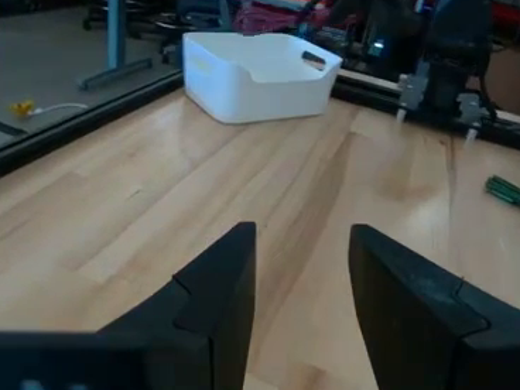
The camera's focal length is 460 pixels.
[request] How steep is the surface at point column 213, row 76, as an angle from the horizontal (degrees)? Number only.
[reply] 87
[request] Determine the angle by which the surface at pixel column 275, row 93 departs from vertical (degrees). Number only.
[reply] 2
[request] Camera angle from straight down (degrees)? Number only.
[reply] 58
